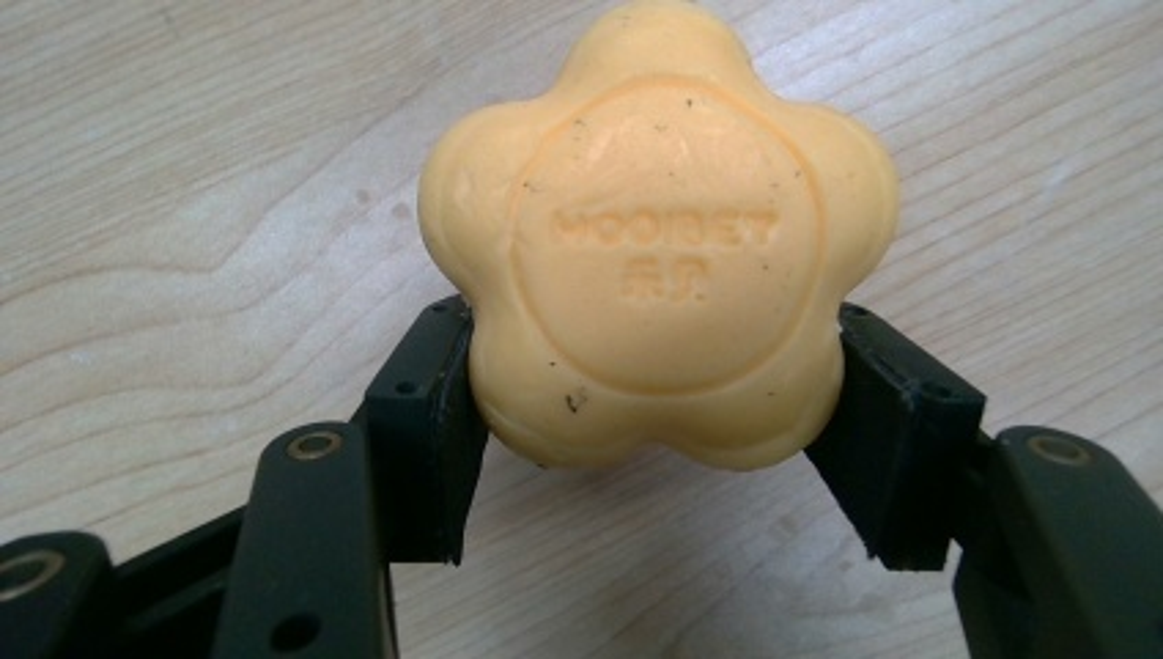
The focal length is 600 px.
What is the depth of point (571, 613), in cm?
12.7
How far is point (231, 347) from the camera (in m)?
0.127
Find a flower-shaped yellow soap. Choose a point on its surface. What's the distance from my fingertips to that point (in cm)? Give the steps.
Where the fingertips would meet: at (634, 340), depth ≈ 11.2 cm
Flower-shaped yellow soap: at (659, 207), depth ≈ 6.3 cm
Ahead = object depth − fingertip depth = 6.3 − 11.2 = -4.9 cm
Right of the fingertips ≈ -0.2 cm
Down from the fingertips ≈ -1.5 cm
Distance = √(ahead² + right² + down²) = √((-4.9)² + (-0.2)² + (-1.5)²) = 5.1 cm
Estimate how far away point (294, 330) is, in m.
0.126
